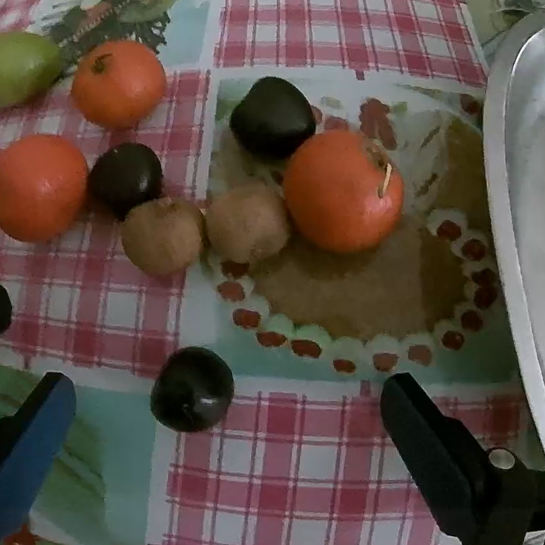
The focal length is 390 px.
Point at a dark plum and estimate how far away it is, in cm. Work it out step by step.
Position in the image: (192, 388)
Opposite edges: (158, 375), (229, 406)
Apparent span = sqrt((229 - 158)**2 + (406 - 375)**2) = 77 px
Real span ~ 2.3 cm
Distance from the camera = focal length * real span / apparent span = 390 * 2.3 / 77 = 11.6 cm
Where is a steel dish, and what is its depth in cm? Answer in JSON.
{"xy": [515, 187], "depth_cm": 11.6}
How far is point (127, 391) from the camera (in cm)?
12.9
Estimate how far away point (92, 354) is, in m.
0.134
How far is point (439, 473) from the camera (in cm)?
7.1
